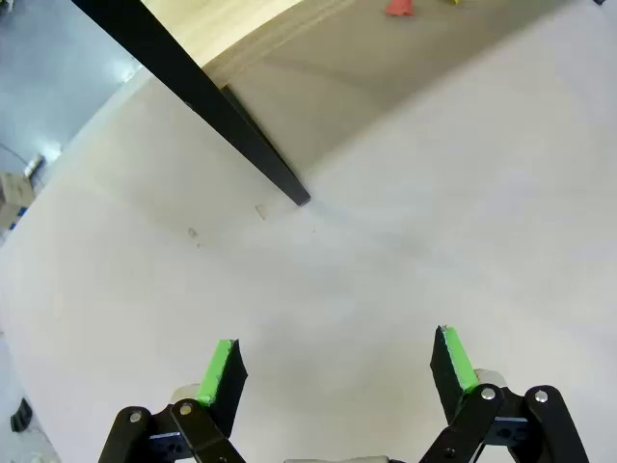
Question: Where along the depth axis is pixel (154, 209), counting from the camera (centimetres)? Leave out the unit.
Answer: 28.1

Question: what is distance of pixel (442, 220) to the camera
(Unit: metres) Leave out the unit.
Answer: 0.236

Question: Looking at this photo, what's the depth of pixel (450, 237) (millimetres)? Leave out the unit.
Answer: 233

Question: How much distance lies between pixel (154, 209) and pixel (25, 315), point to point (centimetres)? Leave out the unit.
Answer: 22.7

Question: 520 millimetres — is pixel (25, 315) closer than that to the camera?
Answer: yes

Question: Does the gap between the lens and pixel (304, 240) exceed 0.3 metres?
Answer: no

